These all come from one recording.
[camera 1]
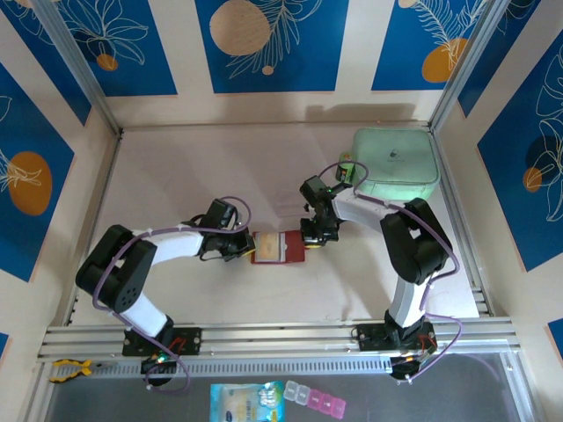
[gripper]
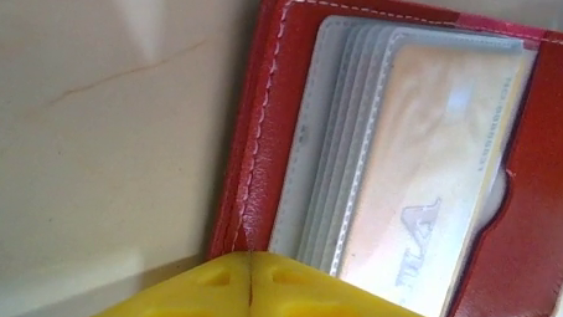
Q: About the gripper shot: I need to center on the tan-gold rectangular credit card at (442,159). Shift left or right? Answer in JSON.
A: {"answer": "right"}
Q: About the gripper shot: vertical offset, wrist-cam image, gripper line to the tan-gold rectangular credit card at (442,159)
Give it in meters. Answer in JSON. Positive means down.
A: {"down_m": -0.013}
